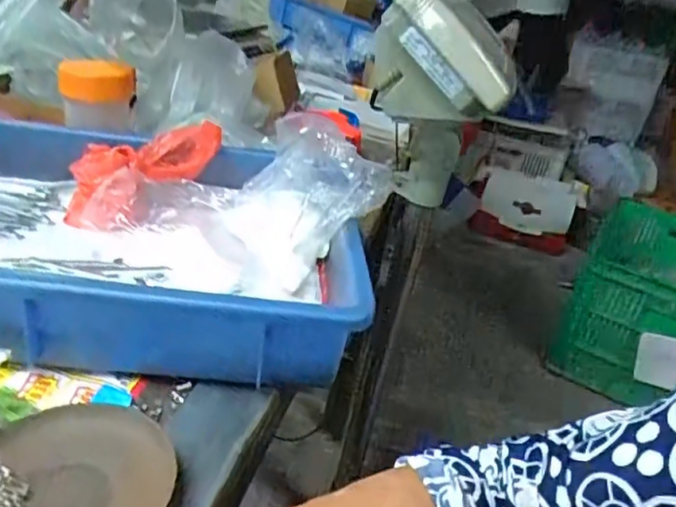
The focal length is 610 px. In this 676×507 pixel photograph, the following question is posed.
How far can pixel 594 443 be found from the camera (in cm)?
28.2

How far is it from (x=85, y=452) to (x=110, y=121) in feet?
1.399

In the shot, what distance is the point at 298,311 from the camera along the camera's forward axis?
38.3 cm

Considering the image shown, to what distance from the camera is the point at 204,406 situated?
1.355 feet

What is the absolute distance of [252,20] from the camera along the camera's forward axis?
7.555 ft

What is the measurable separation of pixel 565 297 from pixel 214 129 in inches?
52.75

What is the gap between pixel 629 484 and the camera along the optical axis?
251mm

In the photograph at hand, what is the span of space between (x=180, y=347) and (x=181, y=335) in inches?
0.48

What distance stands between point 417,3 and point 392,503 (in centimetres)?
55.8

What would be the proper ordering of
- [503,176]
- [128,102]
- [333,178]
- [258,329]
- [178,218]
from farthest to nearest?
[503,176] > [128,102] > [178,218] > [333,178] > [258,329]

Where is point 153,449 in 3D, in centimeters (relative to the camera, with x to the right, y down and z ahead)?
(-10.5, 11.1, 34.4)

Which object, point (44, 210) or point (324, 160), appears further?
point (44, 210)

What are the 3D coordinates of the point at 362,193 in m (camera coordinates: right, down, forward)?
(0.018, -0.046, 0.463)

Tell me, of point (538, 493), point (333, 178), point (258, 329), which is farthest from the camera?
point (333, 178)

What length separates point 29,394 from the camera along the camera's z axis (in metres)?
0.399

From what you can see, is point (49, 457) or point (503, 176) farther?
point (503, 176)

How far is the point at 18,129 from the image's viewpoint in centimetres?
63.3

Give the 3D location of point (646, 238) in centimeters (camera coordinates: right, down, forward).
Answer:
(99.3, -4.7, 196.0)

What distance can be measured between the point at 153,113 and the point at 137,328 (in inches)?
17.02

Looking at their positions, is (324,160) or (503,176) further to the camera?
(503,176)

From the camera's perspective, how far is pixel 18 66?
836 mm

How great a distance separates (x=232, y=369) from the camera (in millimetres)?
419
